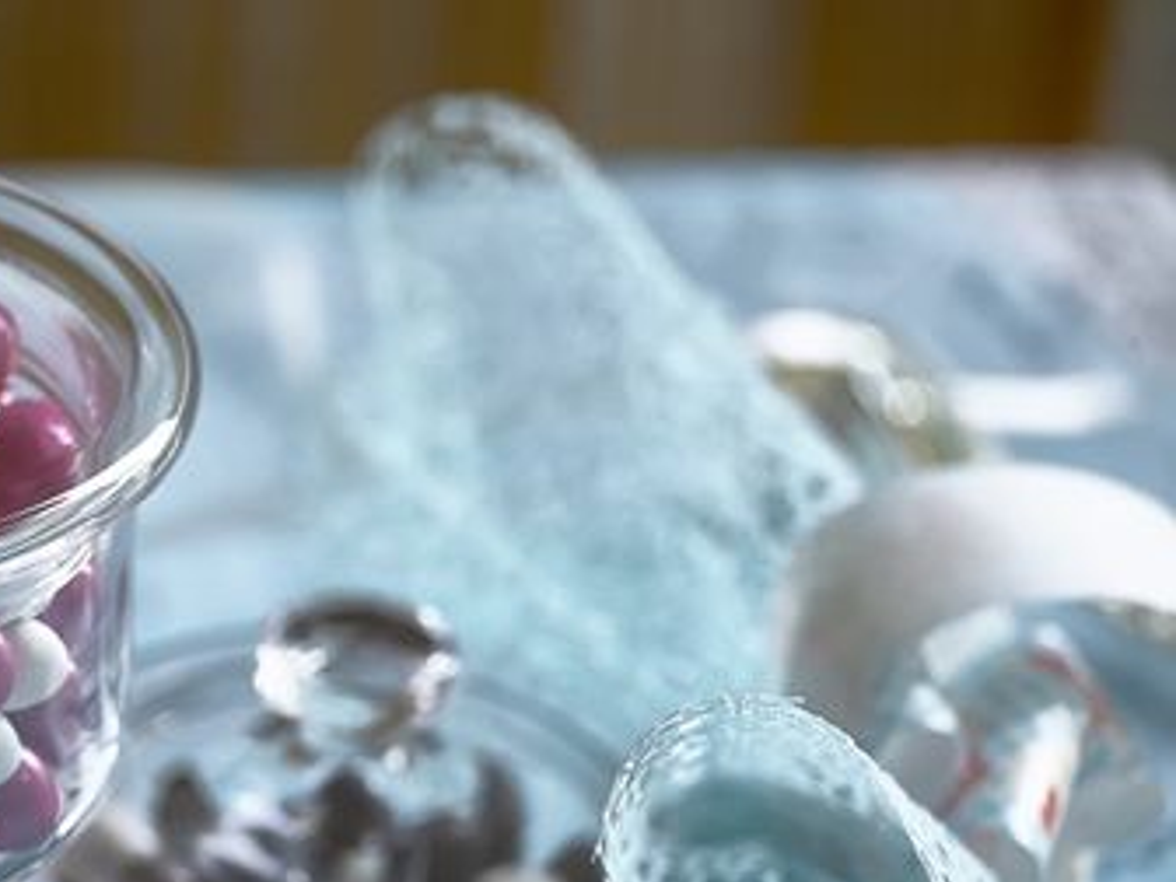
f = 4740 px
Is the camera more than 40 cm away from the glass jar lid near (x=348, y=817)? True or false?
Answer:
true
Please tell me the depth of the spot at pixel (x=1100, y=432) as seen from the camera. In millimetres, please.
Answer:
1085 mm
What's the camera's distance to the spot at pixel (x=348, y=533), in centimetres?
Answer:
99.0 cm
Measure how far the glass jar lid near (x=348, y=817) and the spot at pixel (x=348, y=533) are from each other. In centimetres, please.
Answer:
18.4 cm
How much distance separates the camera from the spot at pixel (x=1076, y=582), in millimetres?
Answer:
805 mm
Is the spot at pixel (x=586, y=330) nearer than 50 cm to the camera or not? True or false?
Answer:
false
